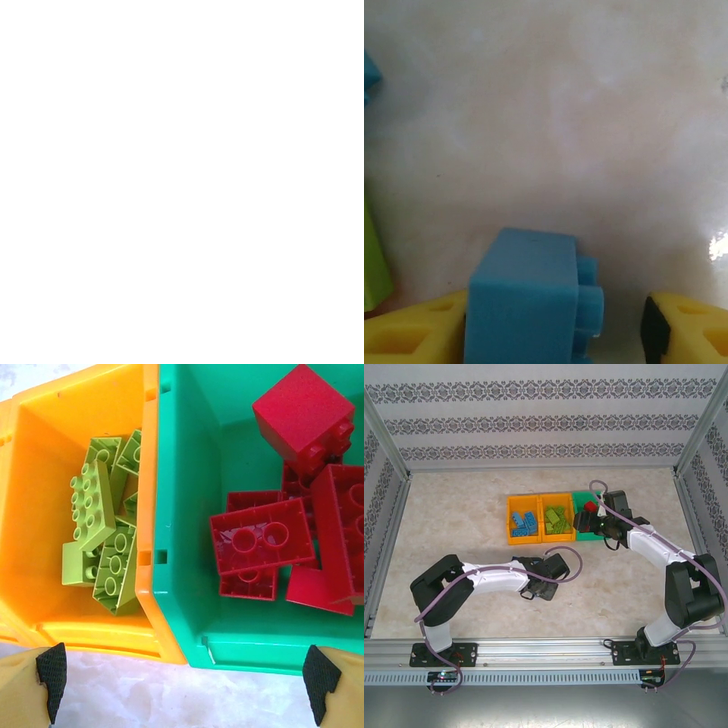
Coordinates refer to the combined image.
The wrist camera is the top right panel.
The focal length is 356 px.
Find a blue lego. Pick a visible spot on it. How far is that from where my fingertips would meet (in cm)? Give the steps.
Where the fingertips would meet: at (567, 307), depth: about 9.4 cm
Blue lego: at (523, 314), depth: about 6.2 cm
Ahead = object depth - fingertip depth = 6.2 - 9.4 = -3.2 cm
Right of the fingertips: about -0.8 cm
Down from the fingertips: about -1.0 cm
Straight-line distance = sqrt(ahead^2 + right^2 + down^2) = sqrt((-3.2)^2 + (-0.8)^2 + (-1.0)^2) = 3.4 cm
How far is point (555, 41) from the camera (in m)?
0.085
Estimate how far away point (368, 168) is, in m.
0.091
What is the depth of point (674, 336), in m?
0.070
